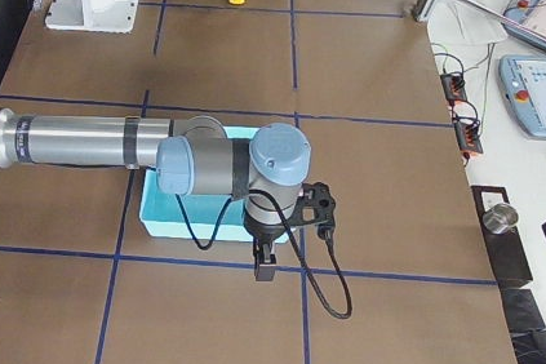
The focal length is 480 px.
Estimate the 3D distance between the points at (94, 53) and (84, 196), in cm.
45.0
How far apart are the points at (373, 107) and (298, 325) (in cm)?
60.0
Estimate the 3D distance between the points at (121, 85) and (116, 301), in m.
0.57
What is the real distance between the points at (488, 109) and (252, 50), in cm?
70.2
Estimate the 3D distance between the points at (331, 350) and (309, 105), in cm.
59.4
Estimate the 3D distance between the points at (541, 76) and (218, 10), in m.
0.99
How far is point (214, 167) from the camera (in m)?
0.59
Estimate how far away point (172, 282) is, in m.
0.99
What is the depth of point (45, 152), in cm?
72.7
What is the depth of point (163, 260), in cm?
101.9
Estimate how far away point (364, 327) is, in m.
0.94
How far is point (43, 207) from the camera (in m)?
1.09
